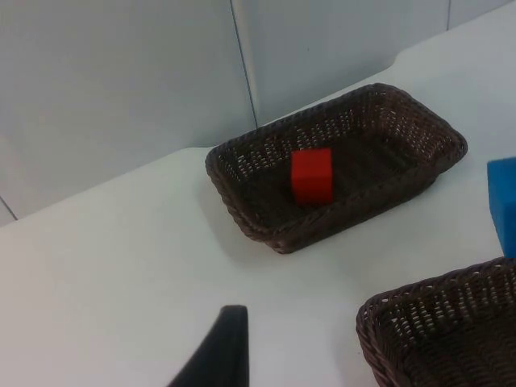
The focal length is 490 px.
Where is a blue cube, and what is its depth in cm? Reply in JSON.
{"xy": [503, 202], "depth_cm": 33.0}
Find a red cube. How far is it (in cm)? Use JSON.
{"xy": [311, 174], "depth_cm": 59.8}
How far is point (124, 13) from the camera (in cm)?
62.7
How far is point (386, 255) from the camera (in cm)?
58.0
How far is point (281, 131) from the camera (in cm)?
67.9
